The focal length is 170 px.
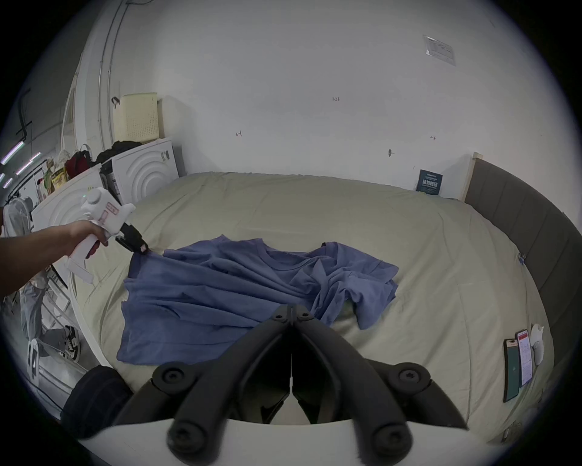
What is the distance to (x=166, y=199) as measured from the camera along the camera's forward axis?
741mm

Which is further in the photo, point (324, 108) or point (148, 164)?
point (148, 164)

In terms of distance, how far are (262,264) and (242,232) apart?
169 mm

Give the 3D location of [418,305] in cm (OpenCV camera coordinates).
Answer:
(25.2, 14.4, 26.1)

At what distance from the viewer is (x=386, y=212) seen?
1.855ft

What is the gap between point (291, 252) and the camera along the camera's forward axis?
1.282 feet

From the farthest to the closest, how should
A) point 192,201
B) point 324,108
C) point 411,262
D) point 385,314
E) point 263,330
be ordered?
point 324,108 > point 192,201 > point 411,262 > point 385,314 > point 263,330

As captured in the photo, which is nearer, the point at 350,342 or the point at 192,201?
the point at 350,342

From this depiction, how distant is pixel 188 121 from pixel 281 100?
31.61 inches

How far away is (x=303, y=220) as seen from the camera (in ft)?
1.727

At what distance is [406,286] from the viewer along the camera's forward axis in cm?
30.3

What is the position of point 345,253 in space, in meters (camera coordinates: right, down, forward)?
(0.118, 0.044, 0.363)

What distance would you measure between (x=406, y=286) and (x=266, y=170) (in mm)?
1061

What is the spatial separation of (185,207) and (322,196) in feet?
1.902

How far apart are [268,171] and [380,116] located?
79.3 cm

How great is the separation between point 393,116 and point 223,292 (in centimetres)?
112.2

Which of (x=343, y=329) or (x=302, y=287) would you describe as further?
(x=302, y=287)

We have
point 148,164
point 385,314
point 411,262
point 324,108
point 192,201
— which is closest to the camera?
point 385,314

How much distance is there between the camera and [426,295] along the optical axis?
10.87 inches

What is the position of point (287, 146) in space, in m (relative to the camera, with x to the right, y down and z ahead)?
(-0.021, -0.545, 0.995)

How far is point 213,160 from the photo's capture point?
119.0 centimetres

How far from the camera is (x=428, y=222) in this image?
0.503 m

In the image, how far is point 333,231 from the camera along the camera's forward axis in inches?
18.67
